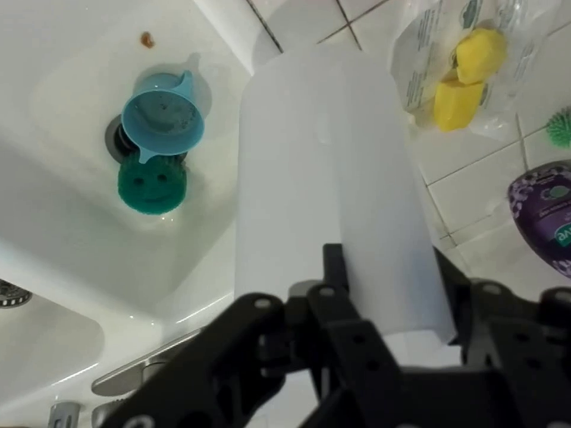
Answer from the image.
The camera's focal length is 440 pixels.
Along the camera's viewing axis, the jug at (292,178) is 17.8 cm out.
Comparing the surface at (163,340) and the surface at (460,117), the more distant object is the surface at (163,340).
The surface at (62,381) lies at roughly 71.2 cm from the camera.
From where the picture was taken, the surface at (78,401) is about 77.3 cm away.
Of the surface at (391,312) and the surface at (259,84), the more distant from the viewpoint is the surface at (259,84).
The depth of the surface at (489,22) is 36.5 cm.
